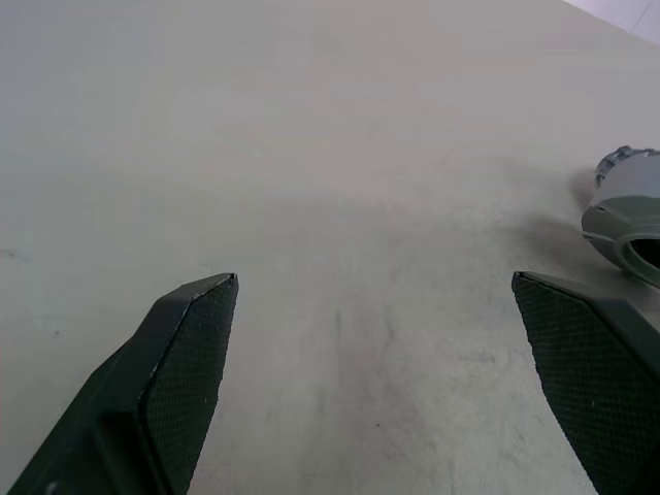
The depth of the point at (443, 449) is 0.14 m.
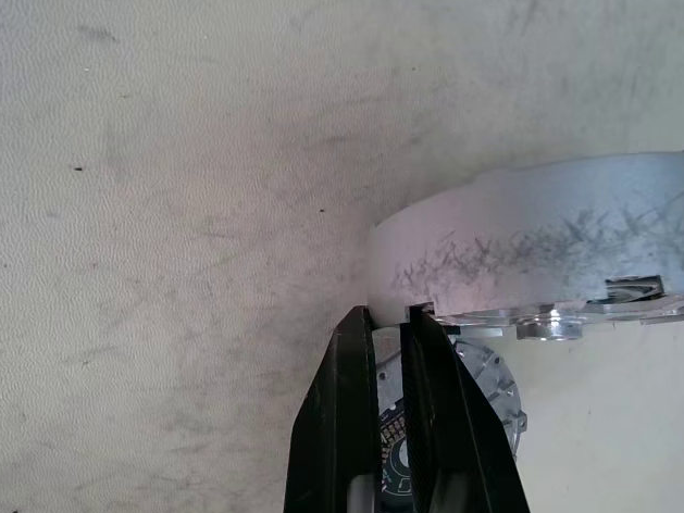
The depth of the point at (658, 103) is 0.17 m.
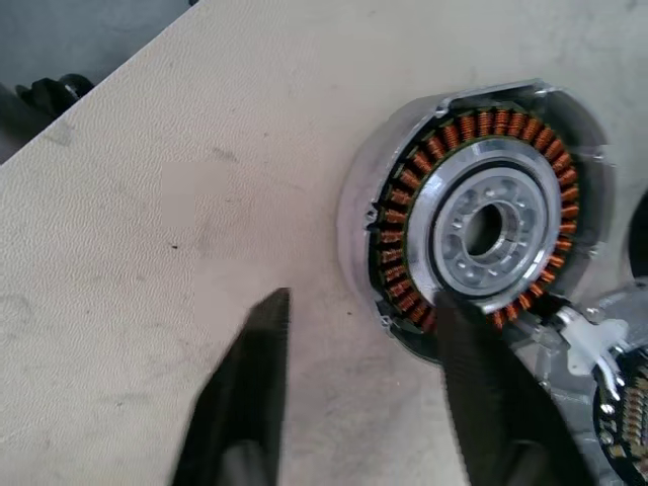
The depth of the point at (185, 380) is 0.13 m.
